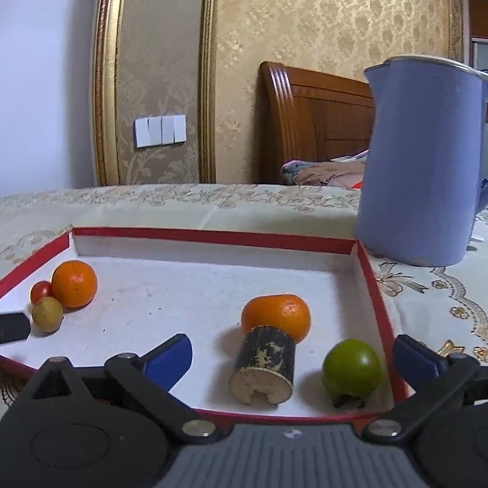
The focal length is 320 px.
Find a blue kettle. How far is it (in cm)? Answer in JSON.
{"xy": [422, 196], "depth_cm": 31.5}
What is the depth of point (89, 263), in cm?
29.6
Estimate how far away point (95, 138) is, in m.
0.749
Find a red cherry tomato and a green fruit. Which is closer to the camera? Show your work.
Red cherry tomato: pixel (41, 288), depth ≈ 21.4 cm
Green fruit: pixel (351, 367), depth ≈ 16.1 cm
Depths: 16.1 < 21.4
Closer: green fruit
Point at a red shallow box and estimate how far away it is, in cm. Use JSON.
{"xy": [164, 283], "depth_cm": 27.4}
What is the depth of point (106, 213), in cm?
44.4
